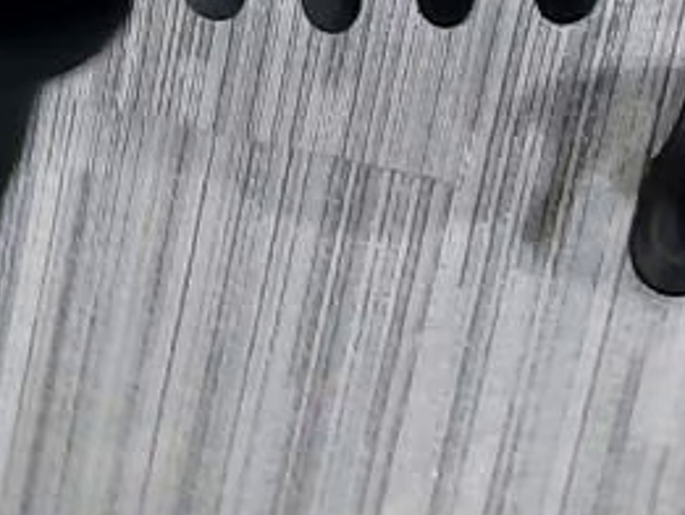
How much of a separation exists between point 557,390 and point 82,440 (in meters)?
0.356

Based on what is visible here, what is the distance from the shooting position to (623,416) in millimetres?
588

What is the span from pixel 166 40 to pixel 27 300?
226 millimetres

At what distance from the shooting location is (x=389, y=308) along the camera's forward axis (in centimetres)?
59.7

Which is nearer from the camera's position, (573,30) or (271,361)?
(573,30)

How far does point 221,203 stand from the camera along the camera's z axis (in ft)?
1.970

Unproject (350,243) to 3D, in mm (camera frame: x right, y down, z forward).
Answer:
(6, -11, 592)

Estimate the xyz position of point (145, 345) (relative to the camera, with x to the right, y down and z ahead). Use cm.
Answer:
(-14.6, 6.4, 63.1)

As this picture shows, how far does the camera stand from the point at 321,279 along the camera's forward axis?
601mm

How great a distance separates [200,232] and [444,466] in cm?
24.3

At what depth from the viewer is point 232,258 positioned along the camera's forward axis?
60.8 centimetres

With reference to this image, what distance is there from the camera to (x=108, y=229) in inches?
24.35

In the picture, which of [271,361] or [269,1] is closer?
[269,1]

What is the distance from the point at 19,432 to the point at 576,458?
41.6cm

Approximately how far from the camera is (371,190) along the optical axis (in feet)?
1.910

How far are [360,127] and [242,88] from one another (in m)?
0.090

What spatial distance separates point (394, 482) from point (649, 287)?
22.7 cm

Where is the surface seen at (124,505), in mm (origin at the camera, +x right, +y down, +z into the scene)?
(-165, 185, 660)

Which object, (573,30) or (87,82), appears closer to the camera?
(573,30)

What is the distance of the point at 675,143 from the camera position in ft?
1.730

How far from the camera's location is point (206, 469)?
2.110 feet
